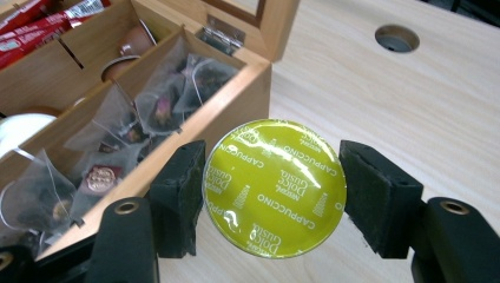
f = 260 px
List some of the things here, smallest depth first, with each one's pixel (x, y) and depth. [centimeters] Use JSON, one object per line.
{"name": "mesh tea bag", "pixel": [99, 173], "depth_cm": 15.6}
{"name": "mesh tea bag", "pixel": [41, 198], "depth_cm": 15.9}
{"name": "mesh tea bag", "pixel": [116, 125], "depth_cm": 17.5}
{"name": "white round object", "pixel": [14, 130], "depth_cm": 17.5}
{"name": "mesh tea bag", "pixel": [155, 104], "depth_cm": 17.8}
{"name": "mesh tea bag", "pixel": [204, 76], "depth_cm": 18.6}
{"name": "brown coffee capsule", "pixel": [112, 70], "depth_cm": 20.8}
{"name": "wooden box", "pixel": [63, 74], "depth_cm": 21.6}
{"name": "brown coffee capsule", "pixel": [138, 40], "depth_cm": 22.2}

